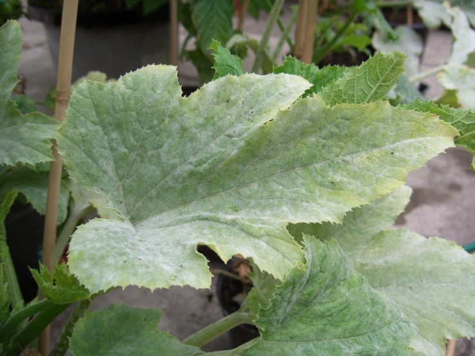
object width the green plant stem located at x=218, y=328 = 11 millimeters
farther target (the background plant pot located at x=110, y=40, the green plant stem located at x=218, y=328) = The background plant pot
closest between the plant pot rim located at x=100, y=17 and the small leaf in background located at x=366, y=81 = The small leaf in background
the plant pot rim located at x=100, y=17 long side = 246 millimeters
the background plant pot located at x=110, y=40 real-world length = 263 millimeters
